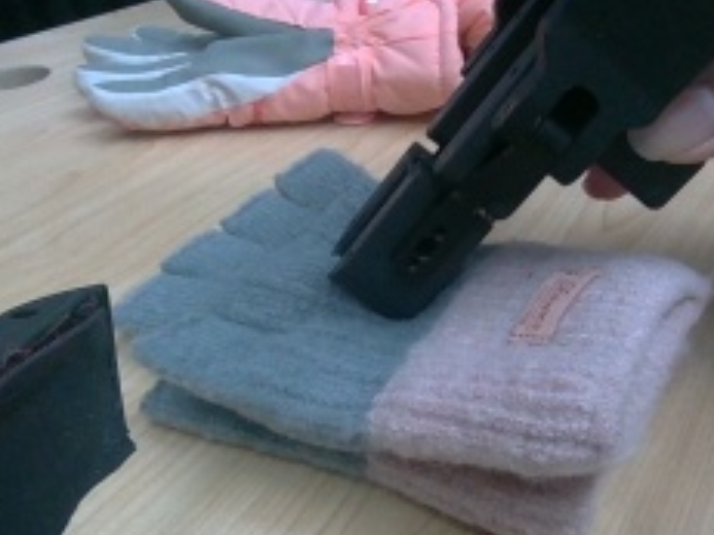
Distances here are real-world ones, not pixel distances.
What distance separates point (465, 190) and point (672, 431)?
0.271ft

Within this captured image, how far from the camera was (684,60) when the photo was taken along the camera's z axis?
122mm

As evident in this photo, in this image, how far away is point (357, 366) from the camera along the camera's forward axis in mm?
159

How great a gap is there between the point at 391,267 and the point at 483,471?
54 mm

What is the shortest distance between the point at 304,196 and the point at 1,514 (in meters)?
0.17

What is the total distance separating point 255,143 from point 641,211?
0.18 m

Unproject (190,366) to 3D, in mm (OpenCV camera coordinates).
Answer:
(-42, 25, 172)

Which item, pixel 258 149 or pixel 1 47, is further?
pixel 1 47

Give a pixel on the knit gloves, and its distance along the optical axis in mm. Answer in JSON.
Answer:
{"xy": [412, 369], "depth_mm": 151}

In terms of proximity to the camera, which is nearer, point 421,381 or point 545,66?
point 545,66

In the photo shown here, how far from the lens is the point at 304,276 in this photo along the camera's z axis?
0.20m

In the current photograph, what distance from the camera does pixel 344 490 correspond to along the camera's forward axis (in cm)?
15.8

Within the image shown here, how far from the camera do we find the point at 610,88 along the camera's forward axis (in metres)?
0.12

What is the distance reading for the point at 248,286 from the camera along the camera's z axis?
19.8cm

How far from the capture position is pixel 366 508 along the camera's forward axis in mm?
154

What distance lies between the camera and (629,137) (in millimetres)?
142

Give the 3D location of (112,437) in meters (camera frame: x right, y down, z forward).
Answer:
(-0.032, 0.022, 0.089)

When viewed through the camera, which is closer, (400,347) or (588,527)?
(588,527)
